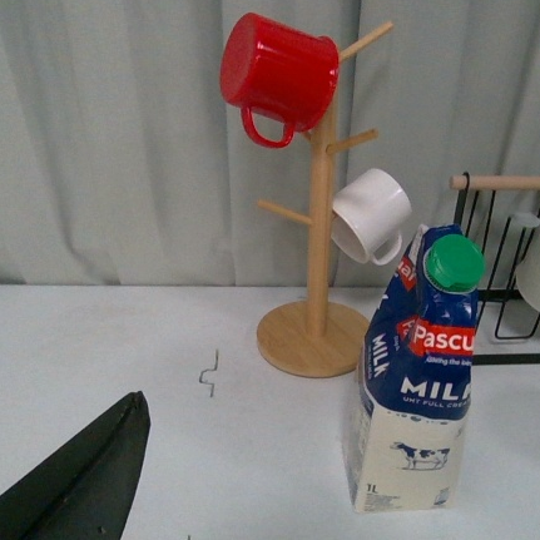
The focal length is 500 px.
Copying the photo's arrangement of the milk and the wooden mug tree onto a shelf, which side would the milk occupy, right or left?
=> Right
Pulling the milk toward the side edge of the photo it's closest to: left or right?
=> Right
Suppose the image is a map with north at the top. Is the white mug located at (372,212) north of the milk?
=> Yes
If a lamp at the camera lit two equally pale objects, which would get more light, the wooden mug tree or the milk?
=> The milk
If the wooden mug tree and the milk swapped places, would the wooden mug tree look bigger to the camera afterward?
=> Yes
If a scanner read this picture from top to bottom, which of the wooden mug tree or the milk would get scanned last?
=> The milk
